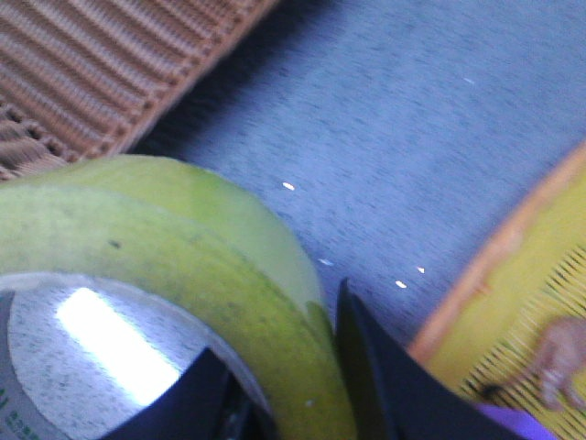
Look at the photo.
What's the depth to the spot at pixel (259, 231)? The distance between the lens and the spot at pixel (259, 231) is 11.2 cm.
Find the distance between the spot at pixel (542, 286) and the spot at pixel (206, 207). Measured point to point, the spot at pixel (542, 286) and the spot at pixel (206, 207) are 28.1 cm apart.
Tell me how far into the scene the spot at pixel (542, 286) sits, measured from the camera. The distance from the camera to the spot at pixel (542, 286) is 30.5 cm.
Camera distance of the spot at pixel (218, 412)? The z-distance from the camera to the spot at pixel (218, 412) is 6.8 cm.
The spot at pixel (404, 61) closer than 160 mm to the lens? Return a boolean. false
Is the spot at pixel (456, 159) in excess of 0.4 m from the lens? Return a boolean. false
